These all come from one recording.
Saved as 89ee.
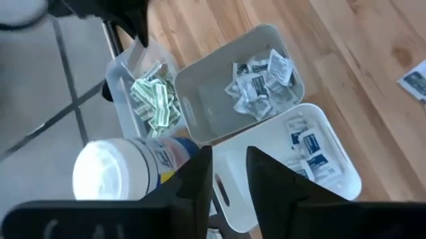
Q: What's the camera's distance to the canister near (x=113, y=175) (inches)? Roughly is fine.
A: It's about 10 inches away.
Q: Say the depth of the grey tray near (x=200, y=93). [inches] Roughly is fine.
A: Looks like 18 inches.
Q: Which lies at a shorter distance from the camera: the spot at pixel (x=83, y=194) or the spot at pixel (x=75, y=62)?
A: The nearer one is the spot at pixel (x=83, y=194).
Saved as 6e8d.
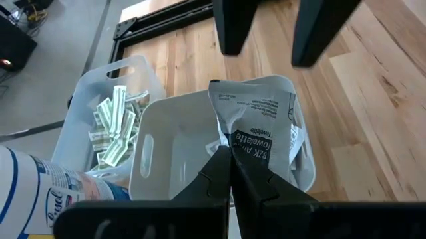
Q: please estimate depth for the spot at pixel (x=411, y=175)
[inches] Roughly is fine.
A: Somewhere near 9 inches.
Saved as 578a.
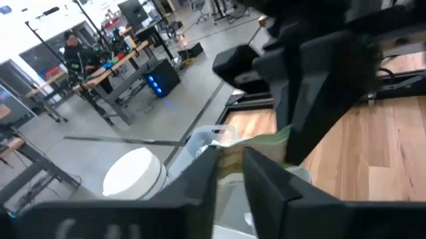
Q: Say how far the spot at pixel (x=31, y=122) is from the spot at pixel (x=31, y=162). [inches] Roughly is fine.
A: It's about 141 inches.
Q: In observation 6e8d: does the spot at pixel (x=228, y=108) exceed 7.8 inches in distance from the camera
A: no
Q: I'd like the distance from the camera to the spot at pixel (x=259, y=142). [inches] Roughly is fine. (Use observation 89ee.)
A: Roughly 15 inches.
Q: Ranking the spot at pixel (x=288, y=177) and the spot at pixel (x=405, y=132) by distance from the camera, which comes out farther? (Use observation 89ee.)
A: That's the spot at pixel (x=405, y=132).
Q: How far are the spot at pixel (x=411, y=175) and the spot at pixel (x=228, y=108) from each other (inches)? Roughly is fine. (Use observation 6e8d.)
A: My estimate is 10 inches.
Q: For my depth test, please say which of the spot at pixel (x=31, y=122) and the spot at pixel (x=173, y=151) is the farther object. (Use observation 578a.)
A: The spot at pixel (x=31, y=122) is further away.
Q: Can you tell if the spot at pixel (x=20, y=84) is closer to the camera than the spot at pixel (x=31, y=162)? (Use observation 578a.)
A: no
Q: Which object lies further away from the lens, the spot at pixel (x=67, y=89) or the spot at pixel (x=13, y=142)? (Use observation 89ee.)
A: The more distant is the spot at pixel (x=13, y=142).
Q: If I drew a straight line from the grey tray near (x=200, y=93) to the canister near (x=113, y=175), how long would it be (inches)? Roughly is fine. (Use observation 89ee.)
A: They're about 10 inches apart.
